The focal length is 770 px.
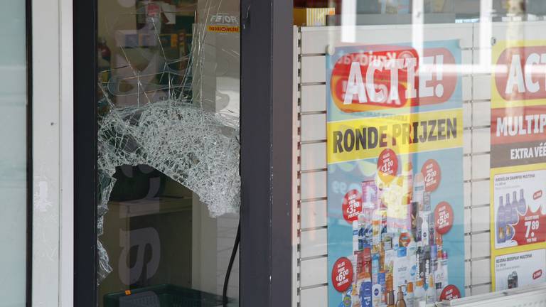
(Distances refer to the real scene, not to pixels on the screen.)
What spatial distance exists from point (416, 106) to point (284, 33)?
3.26 ft

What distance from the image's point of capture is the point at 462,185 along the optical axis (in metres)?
3.05

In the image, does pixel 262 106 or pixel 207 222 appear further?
pixel 207 222

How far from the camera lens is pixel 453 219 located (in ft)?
9.98

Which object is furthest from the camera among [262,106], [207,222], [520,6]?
[520,6]

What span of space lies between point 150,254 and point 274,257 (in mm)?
669

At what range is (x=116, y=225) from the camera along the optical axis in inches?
102

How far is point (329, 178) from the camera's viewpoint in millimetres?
2707

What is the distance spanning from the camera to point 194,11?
2488 millimetres

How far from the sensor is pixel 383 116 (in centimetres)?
283

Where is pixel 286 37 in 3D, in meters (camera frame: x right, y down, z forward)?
(0.04, -0.31, 2.08)

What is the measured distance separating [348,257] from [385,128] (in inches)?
19.4

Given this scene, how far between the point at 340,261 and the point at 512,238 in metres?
0.90

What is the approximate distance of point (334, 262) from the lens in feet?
9.02

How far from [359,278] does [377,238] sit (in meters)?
0.16

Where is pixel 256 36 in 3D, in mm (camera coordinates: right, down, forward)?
(-45, -317, 2086)

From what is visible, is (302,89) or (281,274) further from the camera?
(302,89)

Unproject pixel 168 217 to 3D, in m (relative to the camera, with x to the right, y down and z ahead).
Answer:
(-0.35, 0.22, 2.57)

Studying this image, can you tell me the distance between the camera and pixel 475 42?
309 cm

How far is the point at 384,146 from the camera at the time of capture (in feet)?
9.30

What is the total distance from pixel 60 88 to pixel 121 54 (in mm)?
236

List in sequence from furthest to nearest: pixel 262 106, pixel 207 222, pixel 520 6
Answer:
pixel 520 6 → pixel 207 222 → pixel 262 106
